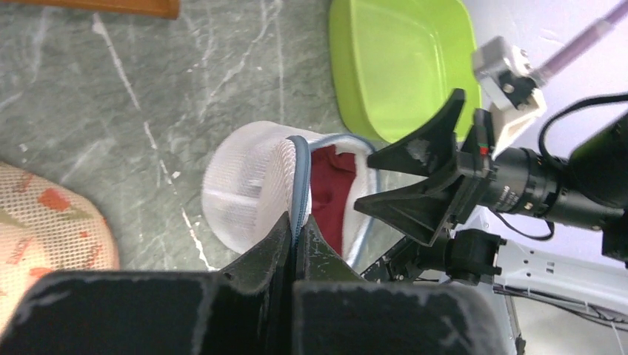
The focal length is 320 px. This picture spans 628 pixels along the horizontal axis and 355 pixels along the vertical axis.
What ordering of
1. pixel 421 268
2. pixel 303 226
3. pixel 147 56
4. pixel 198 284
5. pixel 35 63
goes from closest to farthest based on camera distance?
pixel 198 284 → pixel 303 226 → pixel 35 63 → pixel 147 56 → pixel 421 268

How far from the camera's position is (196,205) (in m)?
0.366

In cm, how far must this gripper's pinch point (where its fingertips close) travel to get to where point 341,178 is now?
22.0

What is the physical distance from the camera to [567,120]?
0.606 meters

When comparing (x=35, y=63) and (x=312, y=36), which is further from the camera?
(x=312, y=36)

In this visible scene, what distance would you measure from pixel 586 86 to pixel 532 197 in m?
0.477

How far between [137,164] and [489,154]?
32.9 cm

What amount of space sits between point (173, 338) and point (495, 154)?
10.54 inches

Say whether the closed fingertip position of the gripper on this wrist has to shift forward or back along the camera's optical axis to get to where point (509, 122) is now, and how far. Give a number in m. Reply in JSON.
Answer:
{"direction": "forward", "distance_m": 0.080}

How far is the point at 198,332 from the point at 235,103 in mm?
396

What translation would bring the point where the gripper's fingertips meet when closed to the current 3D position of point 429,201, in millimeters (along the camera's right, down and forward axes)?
(106, 1, 123)

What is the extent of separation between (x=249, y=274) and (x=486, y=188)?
0.233 m

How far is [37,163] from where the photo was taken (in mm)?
281

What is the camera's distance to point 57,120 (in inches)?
11.46

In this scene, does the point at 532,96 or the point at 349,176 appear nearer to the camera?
the point at 532,96

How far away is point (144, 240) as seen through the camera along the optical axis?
33.1 centimetres

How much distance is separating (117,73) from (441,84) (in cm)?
60.9

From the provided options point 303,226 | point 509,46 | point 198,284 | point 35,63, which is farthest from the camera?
point 35,63

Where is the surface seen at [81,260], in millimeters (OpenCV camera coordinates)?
(-193, 67, 262)

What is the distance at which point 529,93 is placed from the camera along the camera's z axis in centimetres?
21.5

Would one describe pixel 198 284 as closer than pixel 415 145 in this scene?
Yes

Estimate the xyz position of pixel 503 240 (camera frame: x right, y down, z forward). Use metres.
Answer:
(0.297, 0.096, 0.495)

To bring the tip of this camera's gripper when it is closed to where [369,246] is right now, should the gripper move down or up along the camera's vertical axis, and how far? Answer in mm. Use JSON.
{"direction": "down", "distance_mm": 96}

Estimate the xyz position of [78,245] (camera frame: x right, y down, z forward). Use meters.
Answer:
(-0.194, 0.055, 0.262)

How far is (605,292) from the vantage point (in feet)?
1.375

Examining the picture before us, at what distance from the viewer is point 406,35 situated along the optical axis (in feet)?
2.062

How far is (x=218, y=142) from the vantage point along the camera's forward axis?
0.385 meters
